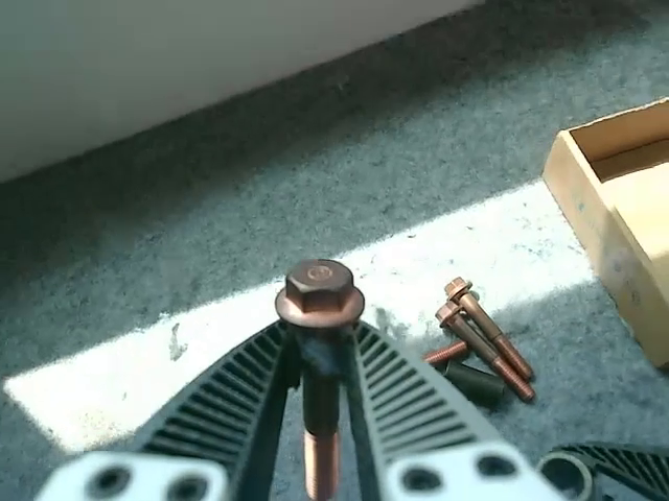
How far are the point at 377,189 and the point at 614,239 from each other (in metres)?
0.167

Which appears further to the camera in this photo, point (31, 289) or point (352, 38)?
point (352, 38)

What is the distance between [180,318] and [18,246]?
177mm

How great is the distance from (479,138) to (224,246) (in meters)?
0.223

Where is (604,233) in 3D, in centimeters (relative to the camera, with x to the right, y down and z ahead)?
(16.7, -1.1, 29.3)

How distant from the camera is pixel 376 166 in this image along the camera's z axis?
386 mm

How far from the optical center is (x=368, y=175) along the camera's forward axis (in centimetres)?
38.3

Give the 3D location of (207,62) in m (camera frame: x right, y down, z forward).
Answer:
(-0.111, -0.164, 0.413)

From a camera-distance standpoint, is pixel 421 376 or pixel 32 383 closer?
pixel 421 376

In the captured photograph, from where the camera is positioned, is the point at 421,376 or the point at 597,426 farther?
the point at 597,426

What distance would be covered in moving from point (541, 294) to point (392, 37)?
0.924ft

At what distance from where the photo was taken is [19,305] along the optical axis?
381 millimetres

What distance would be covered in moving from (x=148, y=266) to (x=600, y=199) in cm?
32.4

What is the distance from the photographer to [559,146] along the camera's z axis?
314mm

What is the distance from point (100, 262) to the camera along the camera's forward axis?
0.387 metres

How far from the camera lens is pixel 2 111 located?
1.277ft

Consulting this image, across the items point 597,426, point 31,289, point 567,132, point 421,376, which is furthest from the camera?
point 31,289

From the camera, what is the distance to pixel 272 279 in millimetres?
354

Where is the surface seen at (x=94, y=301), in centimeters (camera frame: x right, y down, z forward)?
(-18.8, 4.0, 37.0)

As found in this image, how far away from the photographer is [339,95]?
428 mm

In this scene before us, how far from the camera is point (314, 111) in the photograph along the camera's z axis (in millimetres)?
425

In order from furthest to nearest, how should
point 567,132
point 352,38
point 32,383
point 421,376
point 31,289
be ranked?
point 352,38, point 31,289, point 32,383, point 567,132, point 421,376

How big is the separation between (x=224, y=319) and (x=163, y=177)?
153 mm
